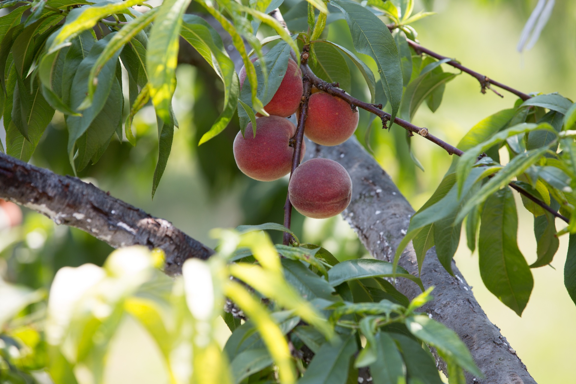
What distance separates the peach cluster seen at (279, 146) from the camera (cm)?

68.8 cm

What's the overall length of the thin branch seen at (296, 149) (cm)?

20.7 cm

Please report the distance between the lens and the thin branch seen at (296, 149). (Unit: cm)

67.6 cm

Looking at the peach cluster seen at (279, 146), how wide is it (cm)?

13.6 cm

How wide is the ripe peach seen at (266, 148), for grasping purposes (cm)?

6.9 cm

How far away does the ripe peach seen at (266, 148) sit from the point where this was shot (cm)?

68.5 cm

